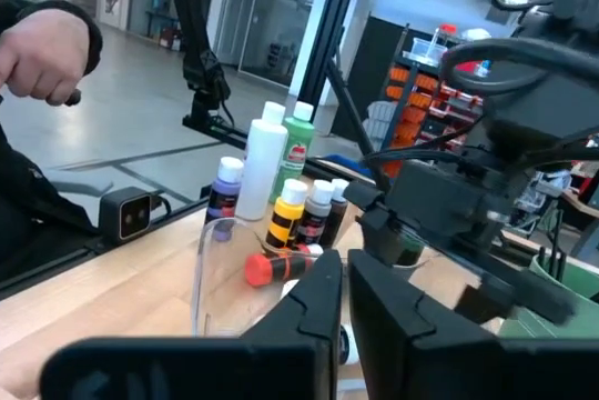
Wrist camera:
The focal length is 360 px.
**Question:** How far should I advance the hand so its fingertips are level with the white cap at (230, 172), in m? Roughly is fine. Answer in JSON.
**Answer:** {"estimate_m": 0.31}

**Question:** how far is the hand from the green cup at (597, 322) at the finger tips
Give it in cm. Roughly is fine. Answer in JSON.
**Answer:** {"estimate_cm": 31}

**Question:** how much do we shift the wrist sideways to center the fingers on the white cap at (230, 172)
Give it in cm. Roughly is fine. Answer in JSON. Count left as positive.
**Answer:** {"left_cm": 10}

